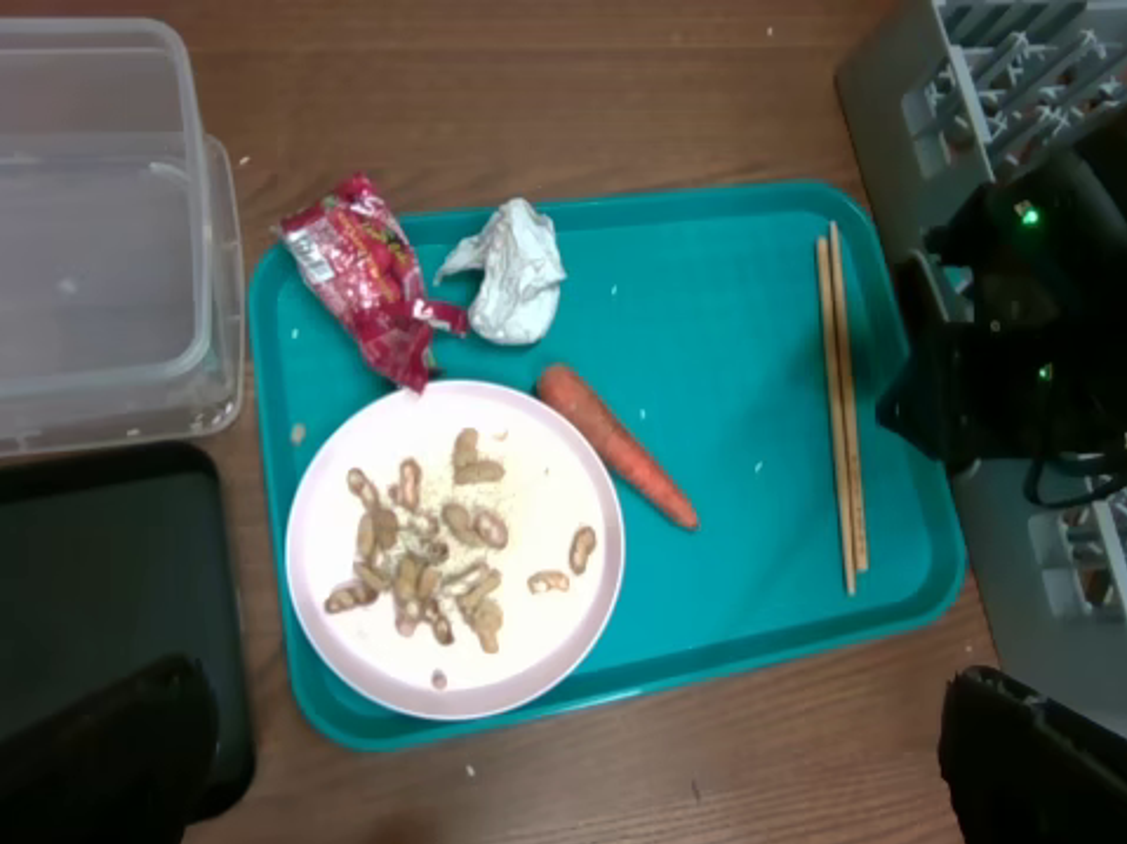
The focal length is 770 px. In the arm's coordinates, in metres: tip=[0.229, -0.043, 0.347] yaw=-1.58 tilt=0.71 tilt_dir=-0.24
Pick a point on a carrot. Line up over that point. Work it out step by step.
Carrot: at (565, 391)
Spot straight below the gripper: (460, 627)
Offset right in the picture ≈ 0.054 m
Offset up in the picture ≈ 0.136 m
Picture right, in the arm's axes = (cos(yaw), sin(yaw)) = (cos(-1.58), sin(-1.58)) = (-0.009, -1.000)
Picture up, in the arm's axes = (-sin(yaw), cos(yaw)) = (1.000, -0.009)
Move = offset right · picture right + offset up · picture up = 0.054 · (-0.009, -1.000) + 0.136 · (1.000, -0.009) = (0.136, -0.055) m
Goal = tip + move = (0.229, -0.043) + (0.136, -0.055) = (0.365, -0.098) m
Length of the move = √(0.136² + (-0.055)²) = 0.147 m
Lined up before the move (within 0.02 m)? 0.147 ≥ 0.02, so no
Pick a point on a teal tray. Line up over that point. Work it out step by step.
Teal tray: at (685, 330)
Spot straight below the gripper: (460, 627)
Offset right in the picture ≈ 0.137 m
Offset up in the picture ≈ 0.189 m
Picture right, in the arm's axes = (cos(yaw), sin(yaw)) = (cos(-1.58), sin(-1.58)) = (-0.009, -1.000)
Picture up, in the arm's axes = (-sin(yaw), cos(yaw)) = (1.000, -0.009)
Move = offset right · picture right + offset up · picture up = 0.137 · (-0.009, -1.000) + 0.189 · (1.000, -0.009) = (0.188, -0.139) m
Goal = tip + move = (0.229, -0.043) + (0.188, -0.139) = (0.417, -0.182) m
Length of the move = √(0.188² + (-0.139)²) = 0.234 m
Lined up before the move (within 0.02 m)? 0.234 ≥ 0.02, so no
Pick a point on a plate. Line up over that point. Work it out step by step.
Plate: at (549, 497)
Spot straight below the gripper: (460, 627)
Offset right in the picture ≈ 0.048 m
Offset up in the picture ≈ 0.075 m
Picture right, in the arm's axes = (cos(yaw), sin(yaw)) = (cos(-1.58), sin(-1.58)) = (-0.009, -1.000)
Picture up, in the arm's axes = (-sin(yaw), cos(yaw)) = (1.000, -0.009)
Move = offset right · picture right + offset up · picture up = 0.048 · (-0.009, -1.000) + 0.075 · (1.000, -0.009) = (0.075, -0.049) m
Goal = tip + move = (0.229, -0.043) + (0.075, -0.049) = (0.304, -0.092) m
Length of the move = √(0.075² + (-0.049)²) = 0.090 m
Lined up before the move (within 0.02 m)? 0.090 ≥ 0.02, so no
